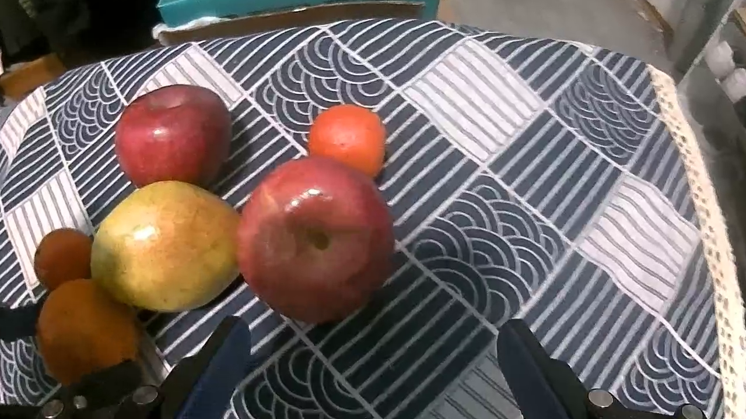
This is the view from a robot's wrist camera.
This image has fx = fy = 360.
**False or true: from the camera, it is false that the yellowish fruit at (163, 252) is right of the apple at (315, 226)?**
true

**Tap the apple on its left side, camera view. Does the apple end up closer or farther, relative to the yellowish fruit at (163, 252)?**
farther

